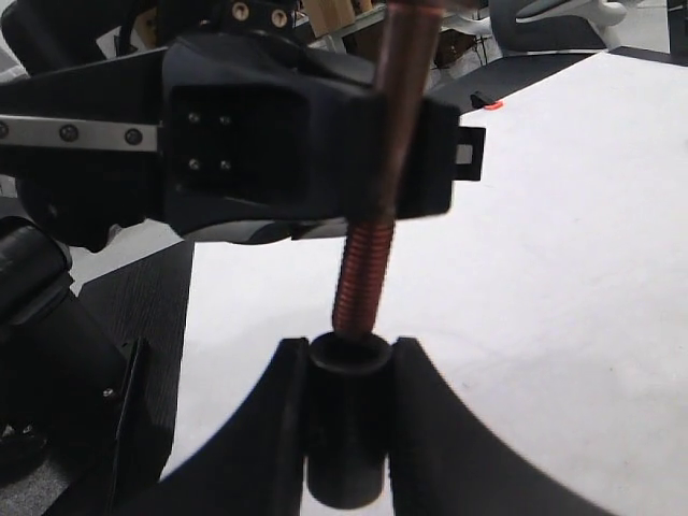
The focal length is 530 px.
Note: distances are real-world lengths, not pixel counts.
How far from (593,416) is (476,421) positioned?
0.228 meters

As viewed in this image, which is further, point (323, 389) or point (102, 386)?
point (102, 386)

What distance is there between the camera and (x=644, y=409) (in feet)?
0.881

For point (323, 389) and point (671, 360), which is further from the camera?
point (671, 360)

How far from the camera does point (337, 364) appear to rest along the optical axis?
0.328 ft

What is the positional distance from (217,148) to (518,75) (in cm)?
149.9

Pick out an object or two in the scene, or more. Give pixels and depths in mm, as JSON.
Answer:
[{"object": "black sleeve", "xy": [346, 425], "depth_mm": 101}]

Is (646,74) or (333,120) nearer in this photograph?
(333,120)

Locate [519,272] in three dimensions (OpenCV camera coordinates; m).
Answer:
(0.124, 0.028, 0.385)

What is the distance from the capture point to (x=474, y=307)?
371 mm

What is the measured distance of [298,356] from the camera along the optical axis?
0.340ft

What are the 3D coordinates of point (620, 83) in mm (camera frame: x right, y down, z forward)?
(294, -163, 576)

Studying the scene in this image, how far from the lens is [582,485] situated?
0.249 m

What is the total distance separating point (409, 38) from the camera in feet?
0.287

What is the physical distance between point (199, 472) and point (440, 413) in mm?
38

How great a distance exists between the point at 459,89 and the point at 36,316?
1371mm

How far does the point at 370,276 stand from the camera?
10.0 centimetres

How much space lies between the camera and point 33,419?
412 mm
